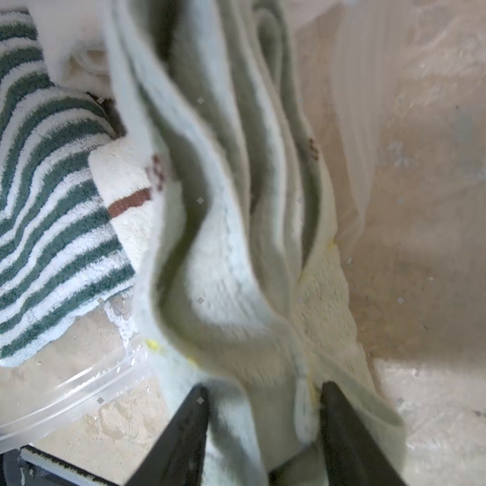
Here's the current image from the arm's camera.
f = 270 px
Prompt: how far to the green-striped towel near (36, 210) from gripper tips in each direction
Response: left: 127 mm, up: 35 mm, forward: 79 mm

